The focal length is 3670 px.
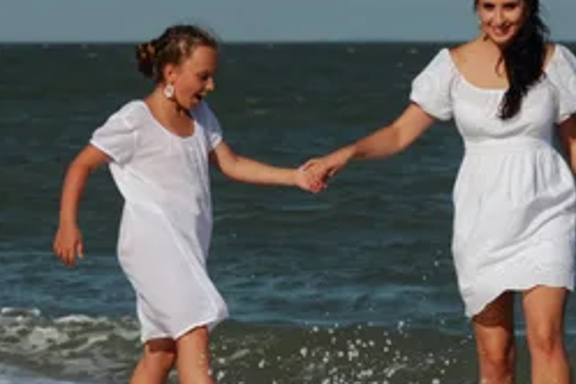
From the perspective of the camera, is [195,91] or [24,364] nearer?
[195,91]

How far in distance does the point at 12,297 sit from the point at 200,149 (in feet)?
36.2

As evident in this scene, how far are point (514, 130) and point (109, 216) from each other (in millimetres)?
20663

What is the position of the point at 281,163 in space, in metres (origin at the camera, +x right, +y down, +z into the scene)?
(-0.09, -0.39, 50.13)

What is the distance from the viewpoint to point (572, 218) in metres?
13.0

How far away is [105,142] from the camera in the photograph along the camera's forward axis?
12961 millimetres

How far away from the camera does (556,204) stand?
12.9m

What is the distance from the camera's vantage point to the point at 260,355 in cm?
2016

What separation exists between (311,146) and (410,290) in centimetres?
2997

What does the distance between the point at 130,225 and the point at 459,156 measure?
34.8 m

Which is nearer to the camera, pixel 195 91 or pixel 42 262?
pixel 195 91

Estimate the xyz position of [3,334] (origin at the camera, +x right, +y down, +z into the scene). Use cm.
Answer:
(-161, 81, 2082)

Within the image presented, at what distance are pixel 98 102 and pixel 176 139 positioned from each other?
65.0 m

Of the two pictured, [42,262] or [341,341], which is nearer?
[341,341]

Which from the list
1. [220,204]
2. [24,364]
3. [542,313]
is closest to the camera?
[542,313]

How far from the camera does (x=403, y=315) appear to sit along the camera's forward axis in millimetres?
22866

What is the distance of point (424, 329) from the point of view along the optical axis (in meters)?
21.5

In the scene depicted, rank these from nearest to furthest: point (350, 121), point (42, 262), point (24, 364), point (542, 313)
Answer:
point (542, 313) < point (24, 364) < point (42, 262) < point (350, 121)

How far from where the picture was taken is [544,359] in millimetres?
13029

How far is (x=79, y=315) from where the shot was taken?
874 inches

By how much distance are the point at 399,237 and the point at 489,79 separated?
17389mm

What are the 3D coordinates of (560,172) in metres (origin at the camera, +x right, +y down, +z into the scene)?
(0.97, -0.07, 13.05)

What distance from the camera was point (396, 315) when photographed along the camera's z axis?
22839 millimetres
